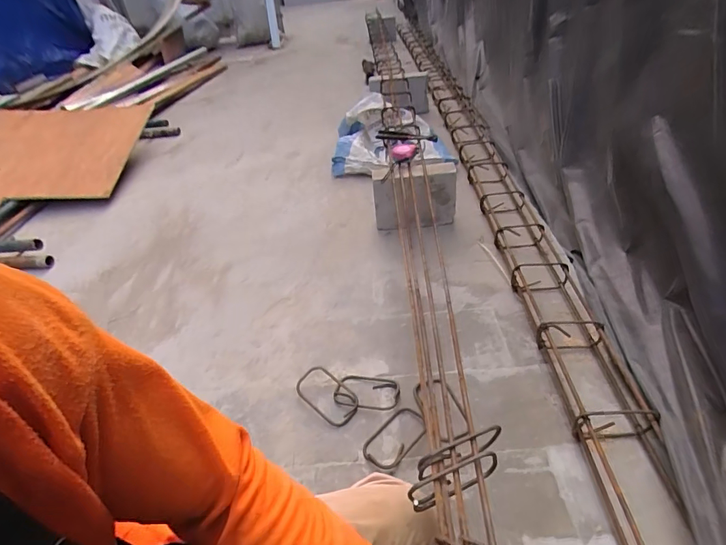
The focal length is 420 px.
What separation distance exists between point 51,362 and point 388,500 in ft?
1.83

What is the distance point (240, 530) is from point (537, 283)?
103.1 centimetres

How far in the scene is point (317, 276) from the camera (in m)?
1.26

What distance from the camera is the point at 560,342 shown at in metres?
1.02

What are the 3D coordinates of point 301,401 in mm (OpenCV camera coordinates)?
(-138, 290, 942)

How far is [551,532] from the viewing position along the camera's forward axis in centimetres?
71.6

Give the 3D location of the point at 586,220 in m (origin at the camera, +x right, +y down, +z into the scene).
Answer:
(0.733, -0.170, 1.382)

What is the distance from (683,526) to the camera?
709 millimetres

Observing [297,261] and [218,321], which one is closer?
[218,321]

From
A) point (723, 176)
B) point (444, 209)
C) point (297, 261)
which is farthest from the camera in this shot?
point (444, 209)

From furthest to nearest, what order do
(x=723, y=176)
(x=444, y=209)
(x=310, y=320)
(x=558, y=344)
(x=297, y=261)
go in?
(x=444, y=209) > (x=297, y=261) > (x=310, y=320) > (x=558, y=344) > (x=723, y=176)

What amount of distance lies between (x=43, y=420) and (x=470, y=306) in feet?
3.50

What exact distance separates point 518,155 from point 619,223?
1.02 meters

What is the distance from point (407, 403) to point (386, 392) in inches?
2.19

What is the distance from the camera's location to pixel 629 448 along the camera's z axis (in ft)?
2.71

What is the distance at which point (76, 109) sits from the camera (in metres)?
2.29

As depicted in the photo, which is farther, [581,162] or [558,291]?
[581,162]

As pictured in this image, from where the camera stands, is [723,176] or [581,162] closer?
[723,176]

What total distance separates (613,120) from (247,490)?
1448 millimetres

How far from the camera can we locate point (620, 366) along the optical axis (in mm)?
932

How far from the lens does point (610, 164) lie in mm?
1333

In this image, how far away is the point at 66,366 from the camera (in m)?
0.20

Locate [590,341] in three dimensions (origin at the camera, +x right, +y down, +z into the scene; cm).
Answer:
(54.4, 16.4, 100.5)
